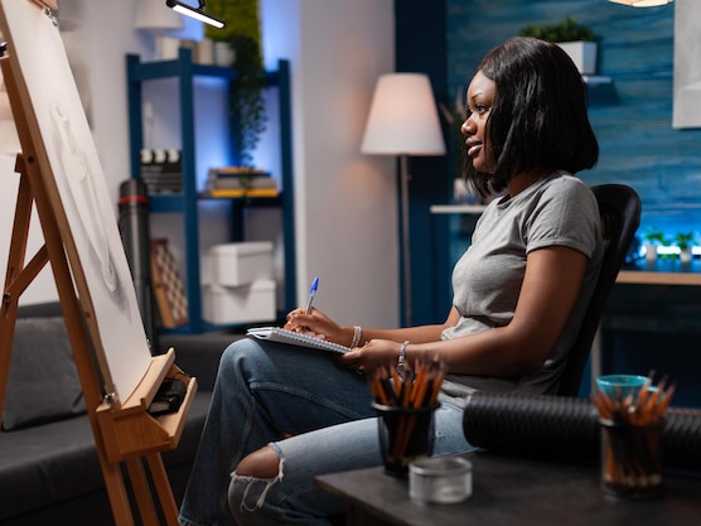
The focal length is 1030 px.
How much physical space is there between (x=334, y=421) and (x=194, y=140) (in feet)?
7.53

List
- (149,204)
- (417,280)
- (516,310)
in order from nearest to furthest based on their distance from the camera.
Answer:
(516,310)
(149,204)
(417,280)

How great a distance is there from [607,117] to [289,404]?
114 inches

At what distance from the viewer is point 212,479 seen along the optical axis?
74.7 inches

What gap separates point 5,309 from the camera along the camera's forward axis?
2046 mm

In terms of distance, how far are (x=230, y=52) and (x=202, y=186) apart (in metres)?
0.57

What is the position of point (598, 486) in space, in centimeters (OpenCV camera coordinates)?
(32, 29, 132)

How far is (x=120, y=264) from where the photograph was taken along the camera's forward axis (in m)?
2.31

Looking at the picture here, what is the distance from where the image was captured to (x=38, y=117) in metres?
1.88

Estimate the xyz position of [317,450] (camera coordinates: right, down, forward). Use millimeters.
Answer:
(-54, 303, 1672)

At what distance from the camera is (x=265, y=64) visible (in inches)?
179

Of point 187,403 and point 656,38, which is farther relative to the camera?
point 656,38

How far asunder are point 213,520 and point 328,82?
9.83 ft

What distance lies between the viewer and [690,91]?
4136mm

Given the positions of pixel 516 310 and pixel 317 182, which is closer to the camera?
pixel 516 310

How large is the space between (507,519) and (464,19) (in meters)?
3.94

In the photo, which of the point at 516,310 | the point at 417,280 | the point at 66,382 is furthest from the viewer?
the point at 417,280

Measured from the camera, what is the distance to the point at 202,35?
439 cm

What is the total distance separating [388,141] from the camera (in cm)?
454

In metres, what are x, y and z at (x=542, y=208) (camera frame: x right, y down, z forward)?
(0.34, -0.10, 1.84)

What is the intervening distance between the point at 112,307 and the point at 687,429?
1.16 metres

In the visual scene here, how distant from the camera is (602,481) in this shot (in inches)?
50.8

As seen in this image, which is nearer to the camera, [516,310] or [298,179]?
[516,310]
